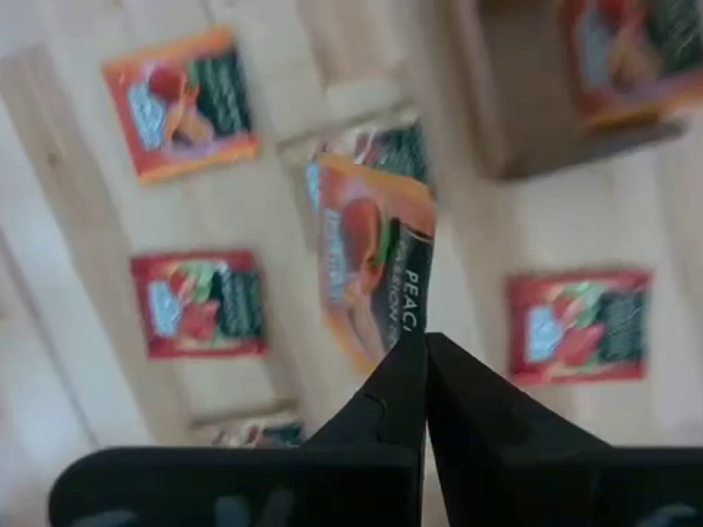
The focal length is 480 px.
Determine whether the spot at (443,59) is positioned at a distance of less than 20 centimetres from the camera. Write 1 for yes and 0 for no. 0
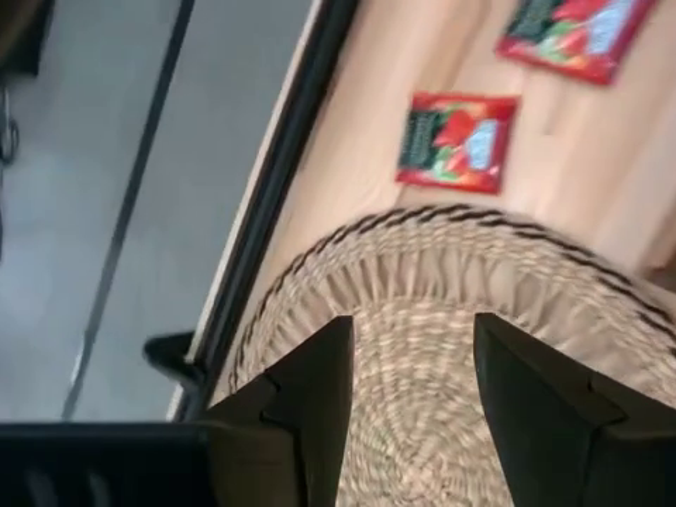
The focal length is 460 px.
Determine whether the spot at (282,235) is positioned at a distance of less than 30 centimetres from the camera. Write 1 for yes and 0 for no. 0
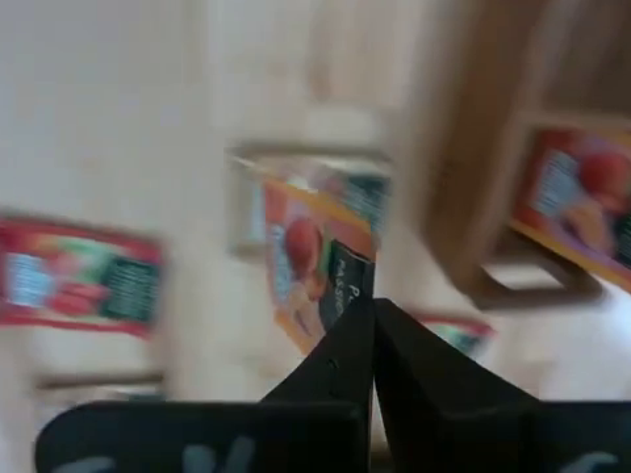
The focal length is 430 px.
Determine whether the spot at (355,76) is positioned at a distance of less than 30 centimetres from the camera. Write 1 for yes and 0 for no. 1
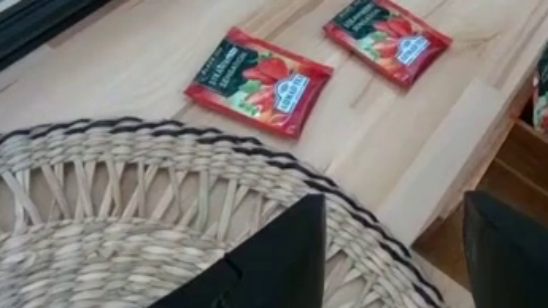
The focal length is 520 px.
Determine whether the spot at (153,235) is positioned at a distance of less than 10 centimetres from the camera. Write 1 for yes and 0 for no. 0
